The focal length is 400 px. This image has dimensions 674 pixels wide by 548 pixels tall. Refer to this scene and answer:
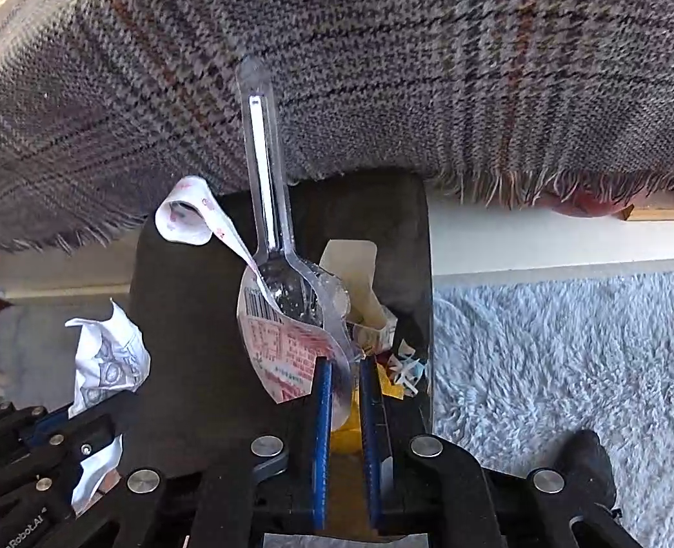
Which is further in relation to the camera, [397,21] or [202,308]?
[202,308]

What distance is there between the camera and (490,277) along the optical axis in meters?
0.373

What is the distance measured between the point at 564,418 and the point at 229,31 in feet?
1.348

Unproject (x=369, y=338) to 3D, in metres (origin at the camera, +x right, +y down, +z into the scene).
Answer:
(0.013, 0.025, 0.155)

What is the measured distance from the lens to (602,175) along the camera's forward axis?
0.155m

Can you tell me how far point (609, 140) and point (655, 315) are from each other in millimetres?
323

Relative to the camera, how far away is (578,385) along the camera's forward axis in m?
0.338

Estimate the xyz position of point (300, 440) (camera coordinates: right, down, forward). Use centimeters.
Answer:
(-0.8, 3.6, 8.1)

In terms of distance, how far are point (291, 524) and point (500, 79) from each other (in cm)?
14.0

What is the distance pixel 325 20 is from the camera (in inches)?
4.01

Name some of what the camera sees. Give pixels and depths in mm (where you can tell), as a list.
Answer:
- round foil lid (277,346): 142 mm
- bin (187,398): 204 mm
- clear plastic spoon (264,159)

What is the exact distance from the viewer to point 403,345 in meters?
0.176

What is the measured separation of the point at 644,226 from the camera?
1.053ft

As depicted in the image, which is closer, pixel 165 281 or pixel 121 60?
pixel 121 60

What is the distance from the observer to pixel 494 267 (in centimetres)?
35.7

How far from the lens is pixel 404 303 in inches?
7.30

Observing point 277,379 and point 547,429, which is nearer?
point 277,379

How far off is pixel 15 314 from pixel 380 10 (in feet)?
2.935
